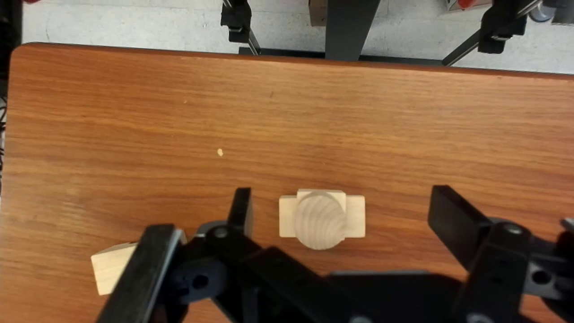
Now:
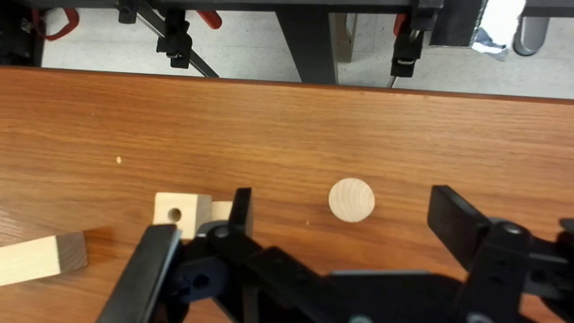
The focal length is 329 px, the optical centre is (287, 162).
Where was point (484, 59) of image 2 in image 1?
hidden
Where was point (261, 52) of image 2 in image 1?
[270, 17]
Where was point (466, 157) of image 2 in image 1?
out of view
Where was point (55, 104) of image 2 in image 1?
[138, 90]
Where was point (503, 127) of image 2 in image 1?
out of view
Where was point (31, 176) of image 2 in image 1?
[116, 171]
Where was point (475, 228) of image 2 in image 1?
on the gripper
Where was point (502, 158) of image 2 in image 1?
out of view
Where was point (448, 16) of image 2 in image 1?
out of view
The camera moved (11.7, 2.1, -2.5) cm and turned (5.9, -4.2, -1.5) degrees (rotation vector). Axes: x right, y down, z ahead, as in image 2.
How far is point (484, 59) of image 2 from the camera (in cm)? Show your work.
Match in image 1: hidden, so can't triangulate
Depth ≈ 96.8 cm
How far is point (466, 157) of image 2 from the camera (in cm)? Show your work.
Match in image 1: out of view, so can't triangulate
Depth ≈ 25.0 cm
